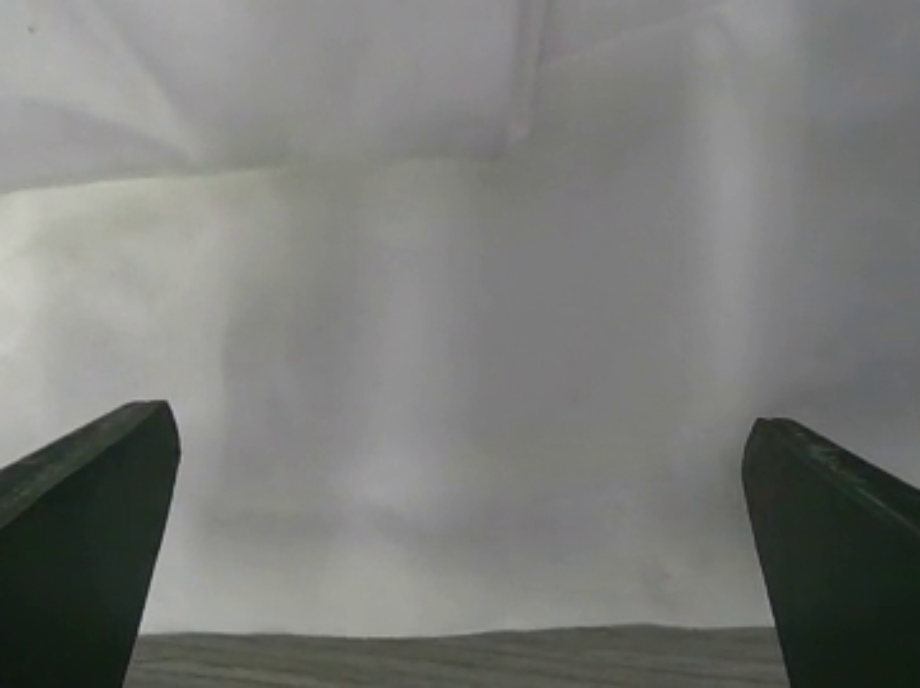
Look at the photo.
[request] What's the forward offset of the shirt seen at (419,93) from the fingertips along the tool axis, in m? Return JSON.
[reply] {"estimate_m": 0.047}
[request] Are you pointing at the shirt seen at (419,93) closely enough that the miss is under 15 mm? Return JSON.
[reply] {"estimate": false}
